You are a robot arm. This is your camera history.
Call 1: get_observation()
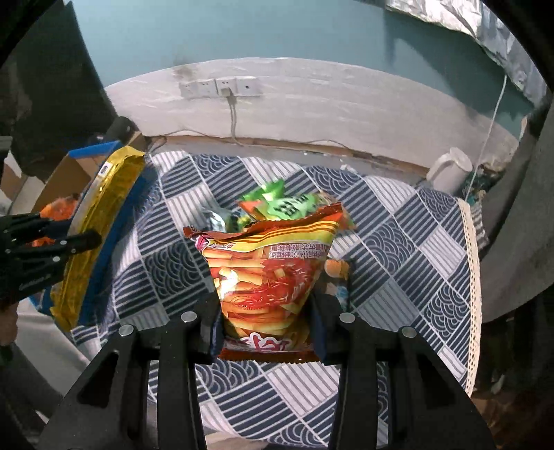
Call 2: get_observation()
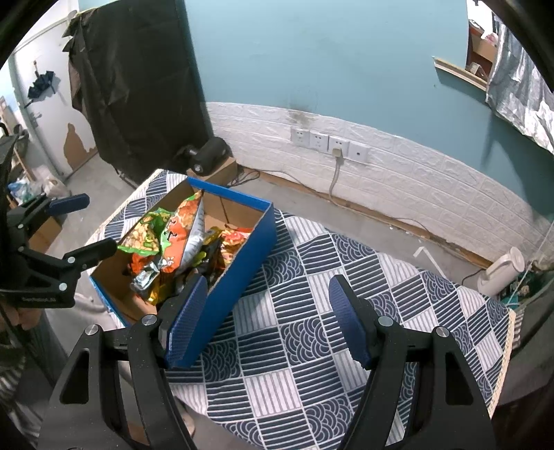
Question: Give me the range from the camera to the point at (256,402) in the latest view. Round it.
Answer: Somewhere near 0.24 meters.

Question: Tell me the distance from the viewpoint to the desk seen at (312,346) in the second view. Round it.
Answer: Approximately 0.30 meters.

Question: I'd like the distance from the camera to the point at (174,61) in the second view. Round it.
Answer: Maybe 0.70 meters.

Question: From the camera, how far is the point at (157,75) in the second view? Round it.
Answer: The camera is 0.68 meters from the point at (157,75) in the second view.

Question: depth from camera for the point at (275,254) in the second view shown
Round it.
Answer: About 0.42 meters from the camera.

